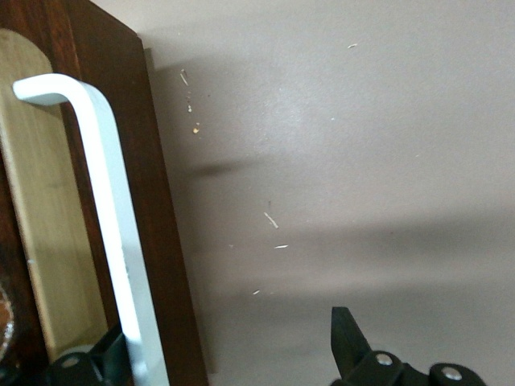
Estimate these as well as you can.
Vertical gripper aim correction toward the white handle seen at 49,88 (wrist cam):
Up
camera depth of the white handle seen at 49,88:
0.127 m
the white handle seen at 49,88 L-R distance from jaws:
Left by 0.076 m
